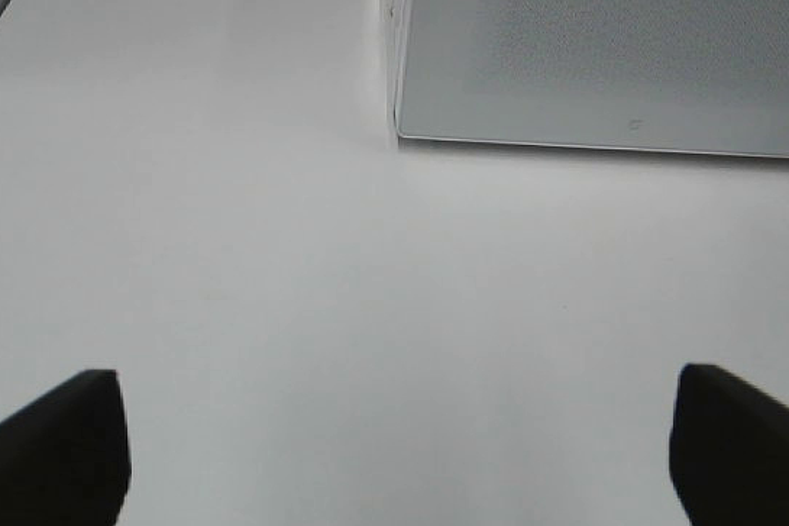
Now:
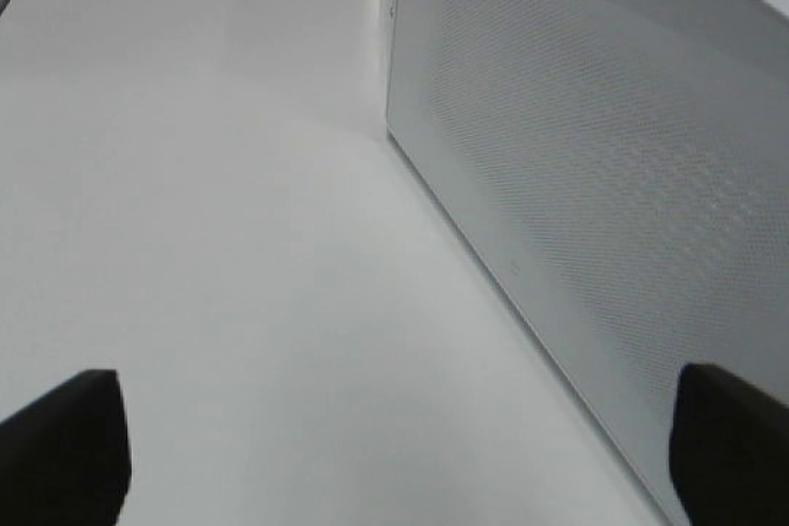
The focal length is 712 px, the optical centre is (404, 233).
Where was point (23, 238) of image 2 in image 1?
[22, 239]
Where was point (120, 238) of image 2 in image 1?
[119, 239]
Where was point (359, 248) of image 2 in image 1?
[358, 249]
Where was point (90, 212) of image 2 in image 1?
[89, 213]
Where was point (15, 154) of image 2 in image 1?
[14, 155]
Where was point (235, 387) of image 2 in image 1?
[233, 389]
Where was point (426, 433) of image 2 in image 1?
[424, 435]
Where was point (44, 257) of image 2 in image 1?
[43, 258]
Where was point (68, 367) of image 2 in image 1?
[67, 368]
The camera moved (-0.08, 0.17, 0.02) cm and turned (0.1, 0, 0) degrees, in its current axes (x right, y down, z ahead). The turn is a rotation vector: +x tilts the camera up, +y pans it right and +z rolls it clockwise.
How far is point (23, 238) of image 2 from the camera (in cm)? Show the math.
Match in image 1: (22, 239)
Lens distortion: small
With the camera's turn undone = (22, 239) rotated by (-0.1, 0, 0) degrees = (22, 240)
Shift in y = 240 − 238 = 2 px, too small to triangulate
Estimated depth ≈ 42.2 cm
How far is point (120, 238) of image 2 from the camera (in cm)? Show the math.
Match in image 1: (119, 239)
Lens distortion: small
With the camera's turn undone = (119, 239) rotated by (-0.1, 0, 0) degrees = (119, 240)
Shift in y = 240 − 238 = 2 px, too small to triangulate
Estimated depth ≈ 42.8 cm
